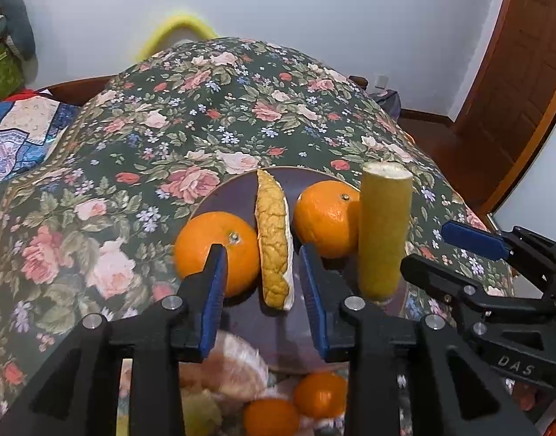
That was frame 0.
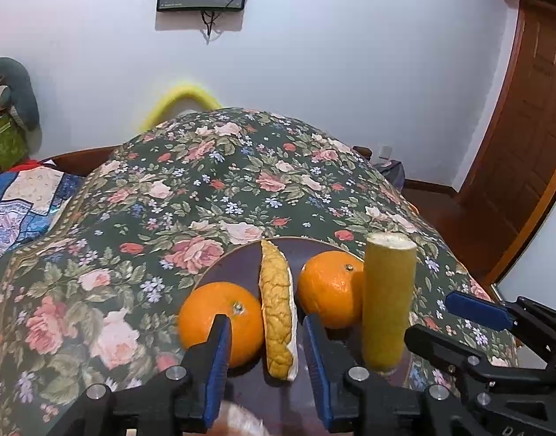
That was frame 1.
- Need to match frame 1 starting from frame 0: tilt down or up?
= up
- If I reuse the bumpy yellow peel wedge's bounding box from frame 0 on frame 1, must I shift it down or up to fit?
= down
